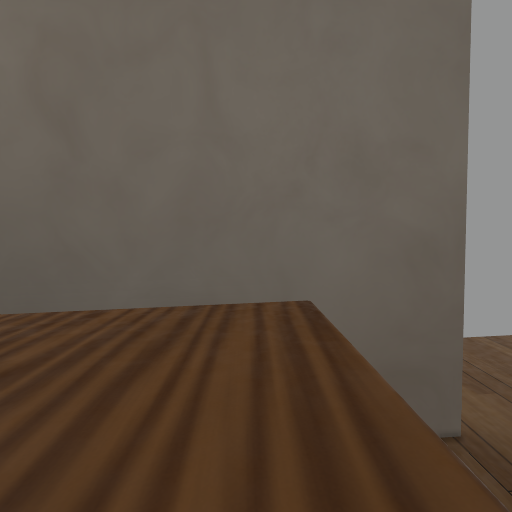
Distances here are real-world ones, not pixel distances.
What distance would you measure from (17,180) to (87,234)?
364 millimetres

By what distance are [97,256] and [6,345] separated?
85.1cm

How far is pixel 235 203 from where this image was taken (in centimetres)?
128.5

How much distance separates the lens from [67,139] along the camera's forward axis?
1.24 metres

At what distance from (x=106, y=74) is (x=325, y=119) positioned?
37.30 inches

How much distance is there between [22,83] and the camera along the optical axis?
47.65 inches

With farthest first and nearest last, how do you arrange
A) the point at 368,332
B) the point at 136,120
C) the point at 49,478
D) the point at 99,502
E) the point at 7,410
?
the point at 368,332, the point at 136,120, the point at 7,410, the point at 49,478, the point at 99,502

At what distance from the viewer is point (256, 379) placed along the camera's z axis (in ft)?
1.14

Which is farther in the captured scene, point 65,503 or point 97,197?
point 97,197

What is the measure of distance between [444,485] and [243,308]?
0.50m

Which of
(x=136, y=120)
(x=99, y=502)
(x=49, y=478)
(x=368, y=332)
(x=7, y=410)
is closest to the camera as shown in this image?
(x=99, y=502)

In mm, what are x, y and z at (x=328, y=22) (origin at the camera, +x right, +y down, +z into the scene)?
(308, -993, 1236)

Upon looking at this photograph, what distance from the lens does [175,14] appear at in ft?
3.97

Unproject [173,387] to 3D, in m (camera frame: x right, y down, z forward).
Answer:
(-0.096, 0.153, 0.337)

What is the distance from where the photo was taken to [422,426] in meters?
0.26

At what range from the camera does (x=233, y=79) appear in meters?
1.24

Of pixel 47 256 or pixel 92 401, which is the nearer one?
pixel 92 401

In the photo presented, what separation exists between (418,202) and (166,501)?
1434 millimetres

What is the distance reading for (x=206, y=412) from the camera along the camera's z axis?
0.29 metres

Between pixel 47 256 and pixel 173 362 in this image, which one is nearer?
pixel 173 362

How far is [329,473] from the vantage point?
8.30 inches

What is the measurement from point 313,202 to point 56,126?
1.15 meters

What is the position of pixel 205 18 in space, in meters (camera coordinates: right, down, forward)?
(-0.211, -0.994, 1.216)
